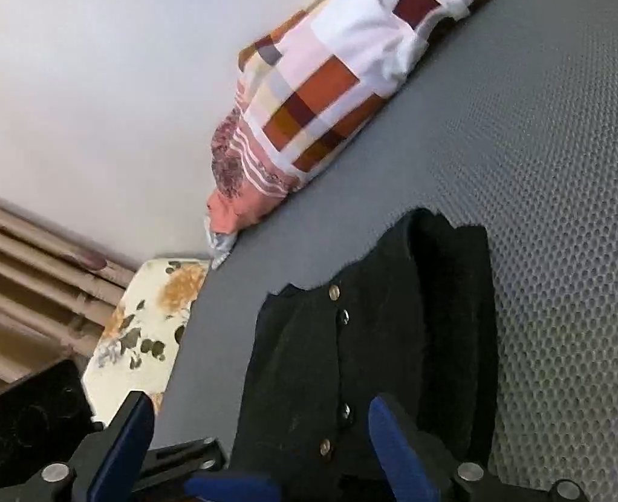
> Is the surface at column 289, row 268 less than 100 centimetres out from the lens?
yes
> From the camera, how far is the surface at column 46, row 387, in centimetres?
The surface at column 46, row 387 sits about 14.9 centimetres away.
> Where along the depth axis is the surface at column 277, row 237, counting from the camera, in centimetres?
It's 62.3 centimetres away.
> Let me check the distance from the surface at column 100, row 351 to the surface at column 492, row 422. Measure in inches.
44.3 inches or so.
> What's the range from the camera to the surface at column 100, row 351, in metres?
I'd say 0.984 metres.
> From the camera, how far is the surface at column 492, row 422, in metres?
Roughly 0.161 metres.
